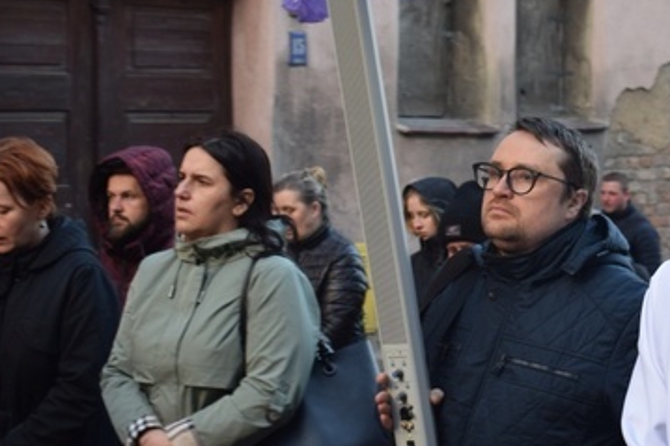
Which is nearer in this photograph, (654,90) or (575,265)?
(575,265)

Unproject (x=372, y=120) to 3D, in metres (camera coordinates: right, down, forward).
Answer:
(0.08, -0.23, 4.13)

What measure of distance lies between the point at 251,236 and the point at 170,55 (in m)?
7.87

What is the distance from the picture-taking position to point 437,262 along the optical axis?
887 cm

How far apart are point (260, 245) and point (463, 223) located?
1.90 ft

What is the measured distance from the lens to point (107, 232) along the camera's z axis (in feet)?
20.7

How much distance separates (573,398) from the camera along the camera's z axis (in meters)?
4.03

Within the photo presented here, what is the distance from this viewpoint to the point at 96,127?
1251cm

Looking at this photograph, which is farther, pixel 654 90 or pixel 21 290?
pixel 654 90

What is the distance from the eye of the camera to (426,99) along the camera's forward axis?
1455cm

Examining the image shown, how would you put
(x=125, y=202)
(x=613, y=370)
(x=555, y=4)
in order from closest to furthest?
(x=613, y=370) → (x=125, y=202) → (x=555, y=4)

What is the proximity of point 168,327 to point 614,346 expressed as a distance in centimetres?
156

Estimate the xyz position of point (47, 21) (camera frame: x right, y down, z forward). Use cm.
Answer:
(-187, -132, 1225)

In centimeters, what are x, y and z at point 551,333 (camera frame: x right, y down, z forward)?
(48, 25, 411)

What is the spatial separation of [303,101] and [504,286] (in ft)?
29.4

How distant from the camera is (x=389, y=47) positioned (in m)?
13.8

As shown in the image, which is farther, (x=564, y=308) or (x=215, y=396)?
(x=215, y=396)

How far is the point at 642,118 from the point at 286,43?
158 inches

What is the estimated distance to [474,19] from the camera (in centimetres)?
1462

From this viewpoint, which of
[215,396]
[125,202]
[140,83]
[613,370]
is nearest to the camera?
[613,370]

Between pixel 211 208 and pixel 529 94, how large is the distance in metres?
10.3

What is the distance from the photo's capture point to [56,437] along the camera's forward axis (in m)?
5.54

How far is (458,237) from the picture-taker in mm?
5992
